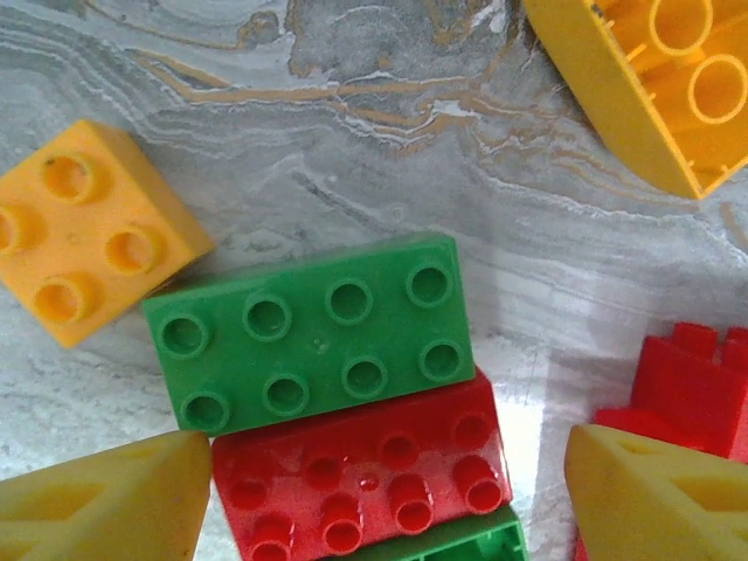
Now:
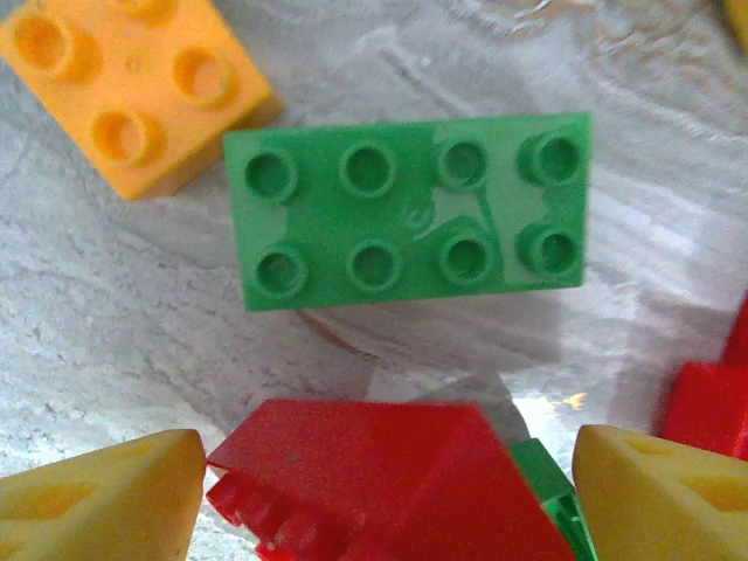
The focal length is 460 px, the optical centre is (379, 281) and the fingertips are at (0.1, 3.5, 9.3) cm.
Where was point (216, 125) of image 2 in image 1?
[144, 284]
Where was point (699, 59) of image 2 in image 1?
[570, 152]
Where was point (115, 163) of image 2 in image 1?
[56, 323]
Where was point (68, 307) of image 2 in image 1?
[33, 423]
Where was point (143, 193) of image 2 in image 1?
[87, 334]
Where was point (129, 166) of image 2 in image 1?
[69, 323]
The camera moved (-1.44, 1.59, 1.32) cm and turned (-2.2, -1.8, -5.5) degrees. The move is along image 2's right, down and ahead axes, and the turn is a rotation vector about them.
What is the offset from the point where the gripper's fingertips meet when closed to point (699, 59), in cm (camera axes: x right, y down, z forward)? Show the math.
Same point in image 1: (570, 152)
Lens distortion: small
Corrected for the turn = (570, 152) rotated by (2.2, 1.8, 5.5) degrees = (602, 151)
Disparity in x = 602 - 699 = -97 px
Pixels from centre = 602 - 379 = 223 px
Depth = (focal length · move right - pixels from centre · move ahead) / disparity = (460 · (-1.44) - 223 · 1.32) / (-97) = (-662.4 - 294.36) / (-97) = -956.76 / (-97) = 9.9 cm
Right of the camera = (x - centre x) · depth / focal length = (699 - 379) · 9.9 / 460 = 6.9 cm
Down from the camera = (y - centre y) · depth / focal length = (59 - 281) · 9.9 / 460 = -4.8 cm
Offset = (right, down, depth) - fingertips = (6.9, -4.8, 9.9) - (0.1, 3.5, 9.3) = (6.8, -8.3, 0.6) cm
Between the fingers? no
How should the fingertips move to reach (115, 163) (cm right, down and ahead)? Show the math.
Same point in image 1: (56, 323)
Lens distortion: small
Corrected for the turn = (56, 323) rotated by (2.2, 1.8, 5.5) degrees = (76, 275)
Disparity in y = 275 - 163 = 112 px
Pixels from centre = 275 - 281 = -6 px
Depth = (focal length · move down - pixels from centre · move ahead) / disparity = (460 · 1.59 - (-6) · 1.32) / 112 = (731.4 - (-7.92)) / 112 = 739.32 / 112 = 6.6 cm
Right of the camera = (x - centre x) · depth / focal length = (115 - 379) · 6.6 / 460 = -3.8 cm
Down from the camera = (y - centre y) · depth / focal length = (163 - 281) · 6.6 / 460 = -1.7 cm
Offset = (right, down, depth) - fingertips = (-3.8, -1.7, 6.6) - (0.1, 3.5, 9.3) = (-3.9, -5.2, -2.7) cm
Between the fingers? no
